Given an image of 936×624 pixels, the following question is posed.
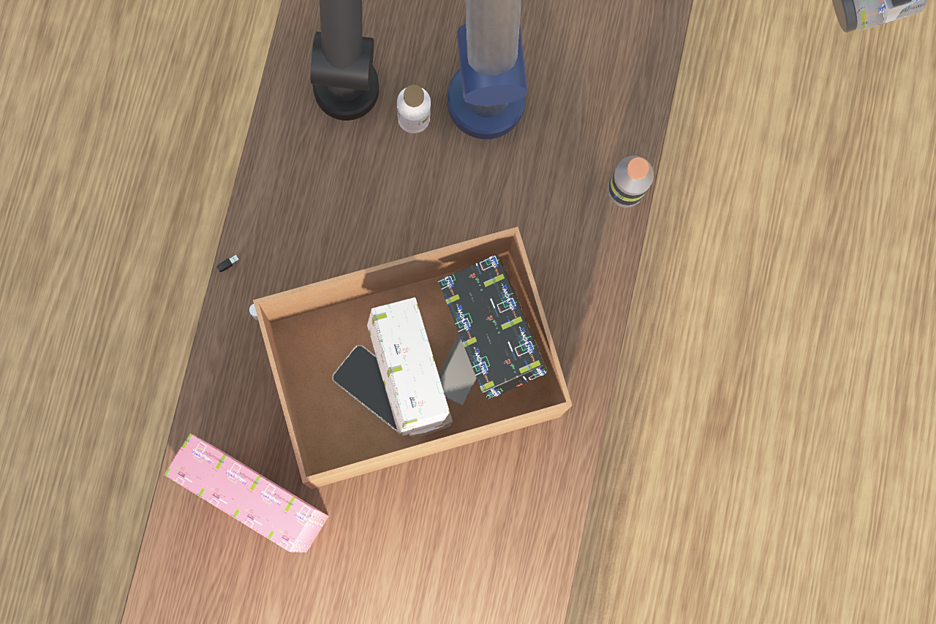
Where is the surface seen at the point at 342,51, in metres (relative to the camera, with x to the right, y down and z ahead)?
(-0.175, -0.363, 2.004)

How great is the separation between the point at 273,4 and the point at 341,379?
1268 millimetres

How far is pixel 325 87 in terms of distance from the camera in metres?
2.17

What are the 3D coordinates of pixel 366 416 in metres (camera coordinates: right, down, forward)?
(-0.149, 0.153, 2.119)

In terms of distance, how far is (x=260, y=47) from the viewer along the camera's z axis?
308.5 centimetres

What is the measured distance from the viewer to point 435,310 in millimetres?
2149

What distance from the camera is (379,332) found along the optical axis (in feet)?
6.34

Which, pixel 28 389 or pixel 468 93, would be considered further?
pixel 28 389

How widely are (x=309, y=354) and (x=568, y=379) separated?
1.267ft

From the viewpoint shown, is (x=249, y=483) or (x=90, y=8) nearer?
(x=249, y=483)

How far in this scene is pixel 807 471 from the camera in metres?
2.98

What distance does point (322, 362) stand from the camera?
212.9 cm

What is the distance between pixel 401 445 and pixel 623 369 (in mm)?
982

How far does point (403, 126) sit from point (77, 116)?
113.9cm

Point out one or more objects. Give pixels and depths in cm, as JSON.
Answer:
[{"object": "box", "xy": [246, 495], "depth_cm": 180.5}, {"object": "plug", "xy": [227, 264], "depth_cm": 214.2}]

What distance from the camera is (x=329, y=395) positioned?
2122mm

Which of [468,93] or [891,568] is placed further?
[891,568]

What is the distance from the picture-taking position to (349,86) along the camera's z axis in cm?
206.8
